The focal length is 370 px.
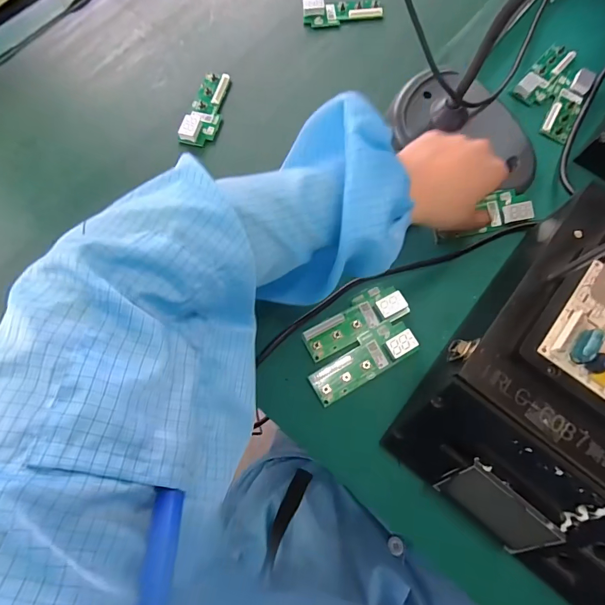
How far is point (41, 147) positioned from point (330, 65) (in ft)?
1.142

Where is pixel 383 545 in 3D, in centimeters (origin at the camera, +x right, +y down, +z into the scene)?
(10.1, 30.2, 46.2)

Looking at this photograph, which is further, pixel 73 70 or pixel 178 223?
pixel 73 70

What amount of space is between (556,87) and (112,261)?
1.693 feet

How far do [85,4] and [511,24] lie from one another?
0.539 meters

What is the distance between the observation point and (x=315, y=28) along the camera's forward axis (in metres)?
0.465

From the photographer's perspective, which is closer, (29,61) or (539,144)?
(539,144)

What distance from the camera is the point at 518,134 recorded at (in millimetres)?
403

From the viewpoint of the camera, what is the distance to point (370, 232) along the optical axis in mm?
225

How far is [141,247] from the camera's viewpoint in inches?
7.29

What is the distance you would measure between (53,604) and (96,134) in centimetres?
45.0

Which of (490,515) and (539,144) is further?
(539,144)

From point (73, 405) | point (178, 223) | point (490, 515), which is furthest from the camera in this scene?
point (490, 515)

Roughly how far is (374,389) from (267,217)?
202mm

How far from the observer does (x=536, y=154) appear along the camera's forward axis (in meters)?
0.404

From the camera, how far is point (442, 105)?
39.3 centimetres

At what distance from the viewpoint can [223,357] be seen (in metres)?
0.240

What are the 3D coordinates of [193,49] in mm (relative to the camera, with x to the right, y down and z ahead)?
(-133, -310, 456)

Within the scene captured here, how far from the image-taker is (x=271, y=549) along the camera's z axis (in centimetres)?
44.3

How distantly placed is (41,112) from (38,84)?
4.2cm

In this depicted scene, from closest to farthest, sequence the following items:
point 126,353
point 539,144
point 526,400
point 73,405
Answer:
point 73,405 → point 126,353 → point 526,400 → point 539,144

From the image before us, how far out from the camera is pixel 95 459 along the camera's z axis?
14.5cm

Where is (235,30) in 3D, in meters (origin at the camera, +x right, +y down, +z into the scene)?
(-0.083, -0.338, 0.464)
